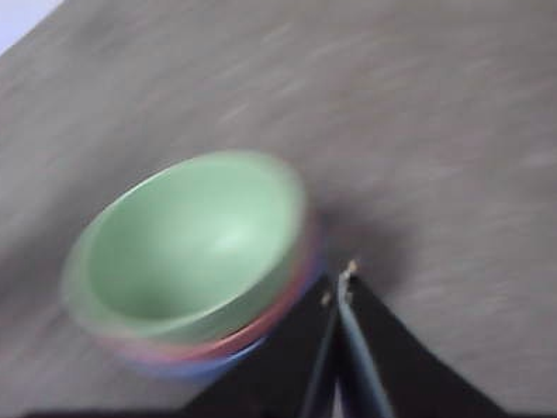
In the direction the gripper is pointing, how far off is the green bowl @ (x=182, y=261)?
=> ~314 mm
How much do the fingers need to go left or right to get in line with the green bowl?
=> 120 mm left
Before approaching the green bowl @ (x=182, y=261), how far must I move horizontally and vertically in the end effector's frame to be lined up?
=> 120 mm left and 172 mm down
